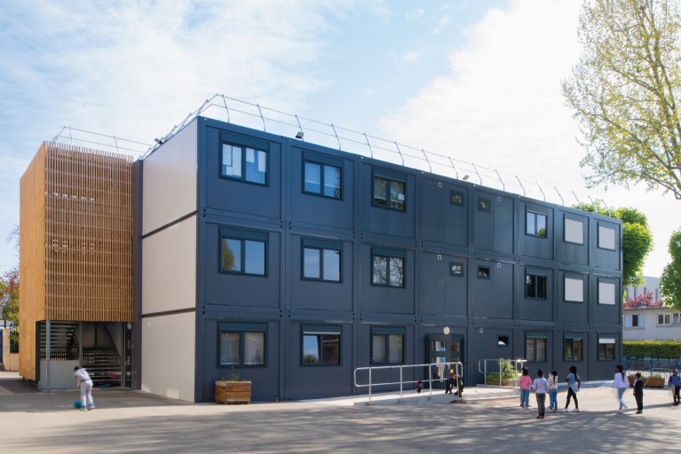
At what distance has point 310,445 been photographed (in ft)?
47.9

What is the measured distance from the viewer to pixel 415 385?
28.9m

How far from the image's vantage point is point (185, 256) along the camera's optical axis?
24.3 m

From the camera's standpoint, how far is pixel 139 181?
94.6ft

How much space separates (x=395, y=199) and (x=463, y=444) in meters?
15.5

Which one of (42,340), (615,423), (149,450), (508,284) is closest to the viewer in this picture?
(149,450)

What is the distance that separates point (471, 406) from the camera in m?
25.2

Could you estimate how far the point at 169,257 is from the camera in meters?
25.6

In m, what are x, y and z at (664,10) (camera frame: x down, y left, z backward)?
(-7.36, -10.99, -24.17)

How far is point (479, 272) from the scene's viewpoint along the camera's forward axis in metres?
33.0

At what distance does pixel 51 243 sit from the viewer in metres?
26.8

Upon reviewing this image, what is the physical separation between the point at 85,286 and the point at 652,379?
30.1m

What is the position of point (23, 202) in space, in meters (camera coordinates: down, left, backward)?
(-1.11, 14.42, -32.44)

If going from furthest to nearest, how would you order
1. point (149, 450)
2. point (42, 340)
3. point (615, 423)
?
point (42, 340), point (615, 423), point (149, 450)

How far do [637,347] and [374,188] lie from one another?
3711cm

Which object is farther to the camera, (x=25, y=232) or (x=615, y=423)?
(x=25, y=232)

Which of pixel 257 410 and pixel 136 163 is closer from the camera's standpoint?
pixel 257 410

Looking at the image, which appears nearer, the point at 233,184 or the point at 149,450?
the point at 149,450

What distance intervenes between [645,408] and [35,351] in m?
23.3

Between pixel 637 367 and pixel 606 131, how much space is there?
27457 mm

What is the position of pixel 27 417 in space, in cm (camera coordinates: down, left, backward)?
(488, 801, -1827)

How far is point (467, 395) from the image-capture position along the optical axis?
89.7 ft

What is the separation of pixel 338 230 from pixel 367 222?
1655mm
